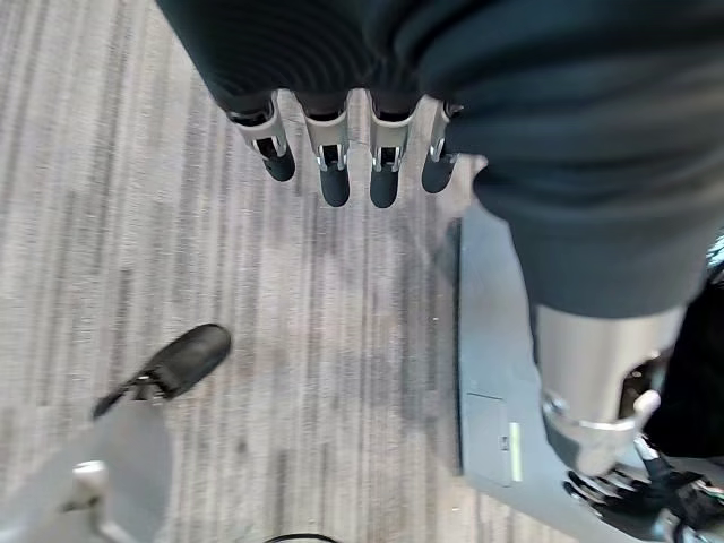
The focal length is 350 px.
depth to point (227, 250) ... 51.5 cm
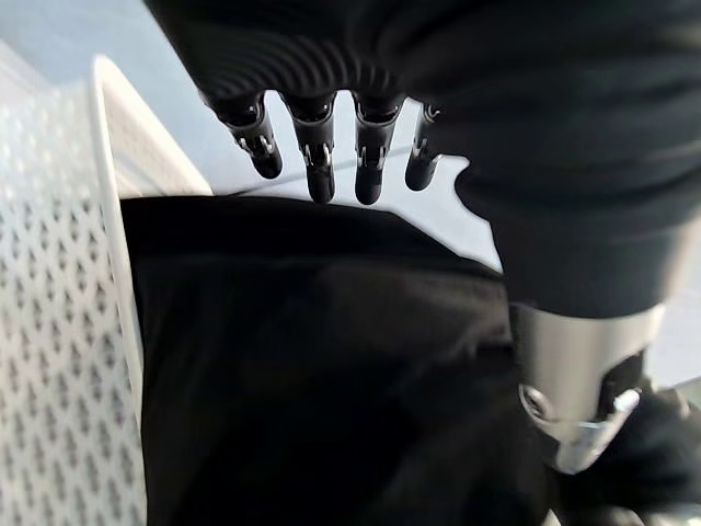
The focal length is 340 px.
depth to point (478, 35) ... 4.7 cm
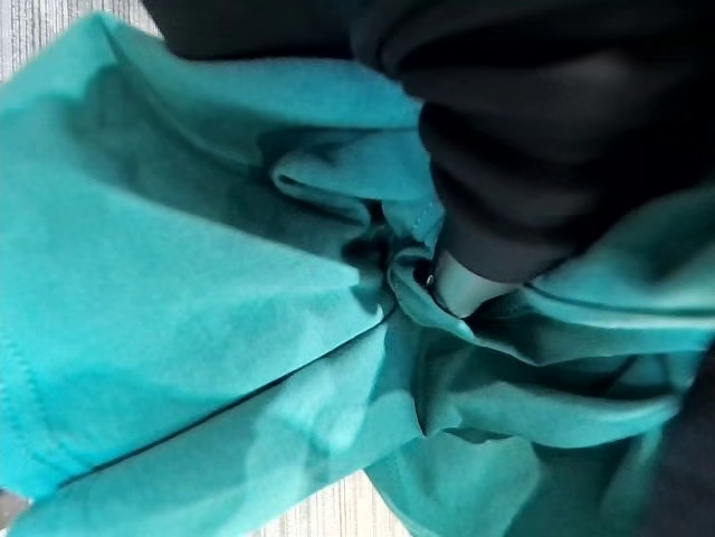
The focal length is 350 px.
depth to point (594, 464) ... 10.2 cm
